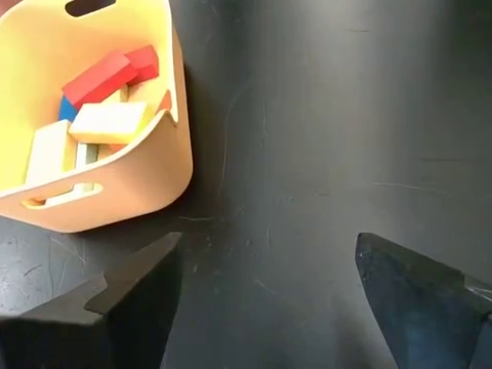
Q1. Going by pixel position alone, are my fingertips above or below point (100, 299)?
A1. In the image, the fingertips are above point (100, 299).

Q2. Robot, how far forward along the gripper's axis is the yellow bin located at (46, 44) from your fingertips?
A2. To be level with the yellow bin located at (46, 44), the gripper must still advance 22.7 cm.

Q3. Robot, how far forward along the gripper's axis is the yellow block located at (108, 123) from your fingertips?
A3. To be level with the yellow block located at (108, 123), the gripper must still advance 15.0 cm.

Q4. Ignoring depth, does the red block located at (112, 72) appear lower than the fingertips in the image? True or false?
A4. False.

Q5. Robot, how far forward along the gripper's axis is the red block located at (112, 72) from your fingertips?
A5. To be level with the red block located at (112, 72), the gripper must still advance 20.2 cm.

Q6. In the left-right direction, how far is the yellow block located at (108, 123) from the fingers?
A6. With respect to the gripper tips, the lateral displacement of the yellow block located at (108, 123) is 11.0 cm to the left.

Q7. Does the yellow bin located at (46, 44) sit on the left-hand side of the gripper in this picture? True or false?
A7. true

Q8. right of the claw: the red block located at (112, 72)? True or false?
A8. false

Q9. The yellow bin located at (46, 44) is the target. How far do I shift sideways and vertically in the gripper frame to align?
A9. The in-plane displacement from the gripper axis to the yellow bin located at (46, 44) amounts to 18.8 cm to the left and 7.6 cm up.

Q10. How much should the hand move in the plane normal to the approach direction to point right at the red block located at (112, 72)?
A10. To line the gripper up with the red block located at (112, 72) in its own frame, it should move 12.1 cm to the left and 5.2 cm up.

